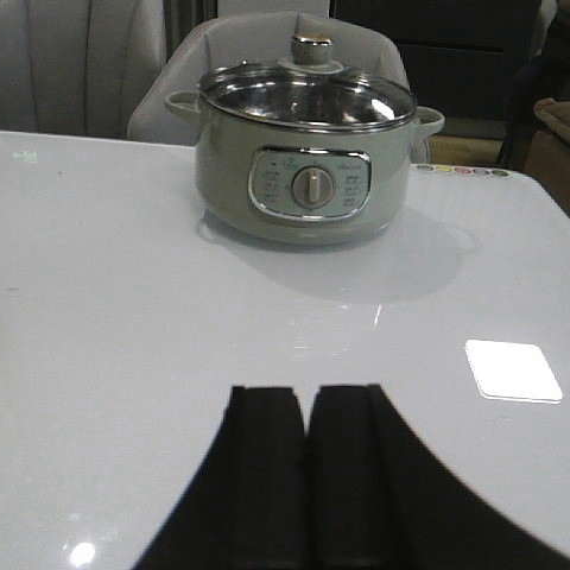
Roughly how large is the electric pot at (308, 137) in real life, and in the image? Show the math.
Actual size ≈ 25.4 cm
Edges: (200, 192), (415, 99)
Size in pixels = √((415 - 200)² + (192 - 99)²) = 234 px
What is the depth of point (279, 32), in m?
0.97
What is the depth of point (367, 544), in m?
0.08
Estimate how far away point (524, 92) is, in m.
2.27
